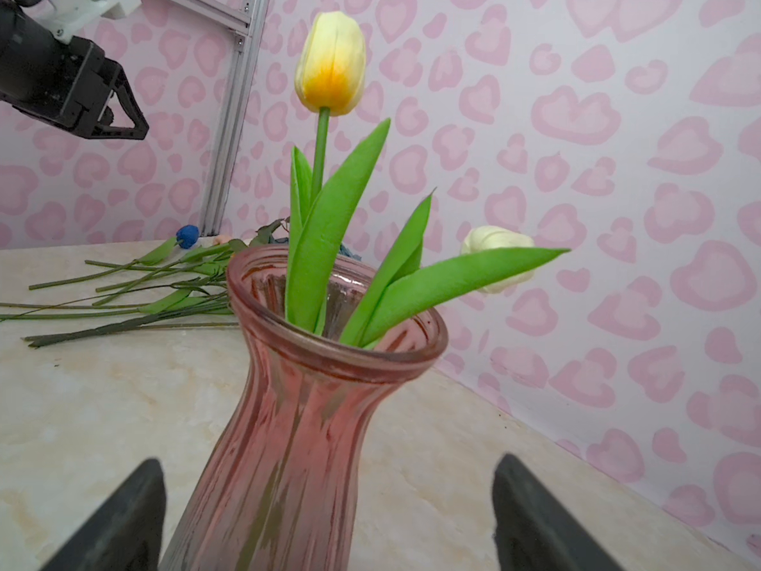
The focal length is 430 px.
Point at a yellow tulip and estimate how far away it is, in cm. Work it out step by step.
Position in the image: (336, 53)
Opposite edges: (325, 108), (339, 12)
Apparent size = sqrt((339 - 325)**2 + (108 - 12)**2) = 97 px
True size ~ 4.4 cm
Depth = focal length * true size / apparent size = 430 * 4.4 / 97 = 19.5 cm
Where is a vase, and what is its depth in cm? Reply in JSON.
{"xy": [259, 550], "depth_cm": 18.2}
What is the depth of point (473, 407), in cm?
55.9
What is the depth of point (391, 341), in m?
0.202
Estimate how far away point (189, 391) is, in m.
0.434
